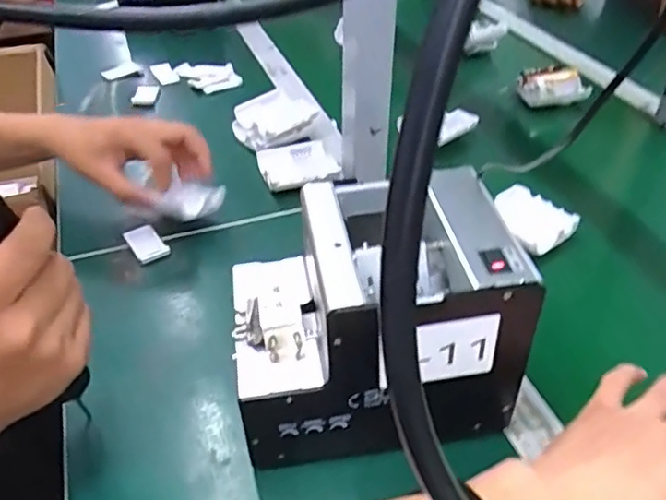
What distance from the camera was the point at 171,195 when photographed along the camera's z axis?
1.896ft

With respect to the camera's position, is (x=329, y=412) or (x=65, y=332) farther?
(x=329, y=412)

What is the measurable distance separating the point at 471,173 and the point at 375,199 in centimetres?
6.8

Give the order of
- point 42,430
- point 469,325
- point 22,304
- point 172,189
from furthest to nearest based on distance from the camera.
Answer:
1. point 172,189
2. point 42,430
3. point 469,325
4. point 22,304

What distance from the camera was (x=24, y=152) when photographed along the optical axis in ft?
1.956

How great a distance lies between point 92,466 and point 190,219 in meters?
0.242

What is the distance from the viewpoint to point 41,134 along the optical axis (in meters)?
0.577

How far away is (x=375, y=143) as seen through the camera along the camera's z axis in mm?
629

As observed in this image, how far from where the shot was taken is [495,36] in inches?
35.68

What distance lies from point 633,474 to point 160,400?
1.054 feet

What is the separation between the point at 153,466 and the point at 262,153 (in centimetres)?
37.3

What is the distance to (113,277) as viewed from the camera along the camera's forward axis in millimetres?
564

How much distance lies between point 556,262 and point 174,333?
23.95 inches

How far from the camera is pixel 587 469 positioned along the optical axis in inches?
13.19

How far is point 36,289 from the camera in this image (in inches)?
12.46

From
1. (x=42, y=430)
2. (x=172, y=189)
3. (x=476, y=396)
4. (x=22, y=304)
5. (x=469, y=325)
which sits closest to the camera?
(x=22, y=304)

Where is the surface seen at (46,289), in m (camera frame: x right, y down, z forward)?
(-0.152, 0.021, 0.323)

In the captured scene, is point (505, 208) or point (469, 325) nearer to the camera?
point (469, 325)

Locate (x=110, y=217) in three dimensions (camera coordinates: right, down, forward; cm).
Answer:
(-22.0, -3.2, 60.0)

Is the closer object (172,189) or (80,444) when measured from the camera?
(80,444)

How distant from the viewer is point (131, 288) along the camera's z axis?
1.834ft

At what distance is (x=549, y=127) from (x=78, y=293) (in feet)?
2.205

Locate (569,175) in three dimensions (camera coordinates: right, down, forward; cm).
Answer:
(36.6, -11.5, 93.8)
